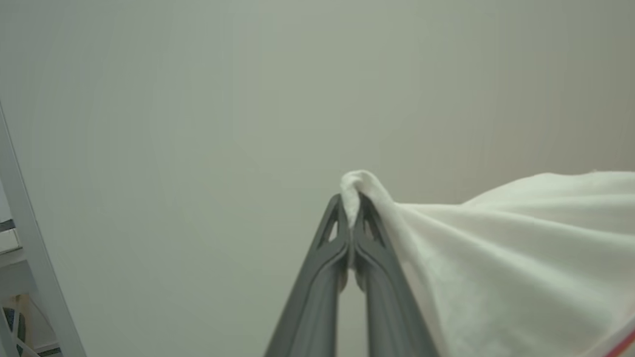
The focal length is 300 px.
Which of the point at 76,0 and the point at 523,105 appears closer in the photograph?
the point at 76,0

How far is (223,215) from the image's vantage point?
23.3cm

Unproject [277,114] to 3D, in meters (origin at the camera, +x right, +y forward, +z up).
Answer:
(-0.029, 0.227, 0.048)

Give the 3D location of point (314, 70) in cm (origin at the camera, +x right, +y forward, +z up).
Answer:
(-0.2, 22.3, 8.1)

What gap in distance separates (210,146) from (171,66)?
0.07 meters

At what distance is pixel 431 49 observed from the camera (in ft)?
0.72

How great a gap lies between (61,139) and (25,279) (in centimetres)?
12.3

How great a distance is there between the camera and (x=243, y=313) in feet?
0.77

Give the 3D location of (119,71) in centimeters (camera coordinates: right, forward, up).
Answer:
(-15.3, 23.7, 8.3)

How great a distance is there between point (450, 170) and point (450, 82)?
0.229 ft

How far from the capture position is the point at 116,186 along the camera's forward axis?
0.24 metres

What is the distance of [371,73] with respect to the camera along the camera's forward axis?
22.0cm

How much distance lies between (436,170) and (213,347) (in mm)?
225

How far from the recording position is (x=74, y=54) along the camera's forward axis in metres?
0.24

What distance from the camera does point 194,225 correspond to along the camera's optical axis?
0.774 feet

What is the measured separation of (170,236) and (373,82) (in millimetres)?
195

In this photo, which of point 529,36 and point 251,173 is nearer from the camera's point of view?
point 251,173

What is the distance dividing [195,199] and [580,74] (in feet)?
1.29

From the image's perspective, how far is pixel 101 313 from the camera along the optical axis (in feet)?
0.81

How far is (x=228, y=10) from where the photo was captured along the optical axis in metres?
0.23
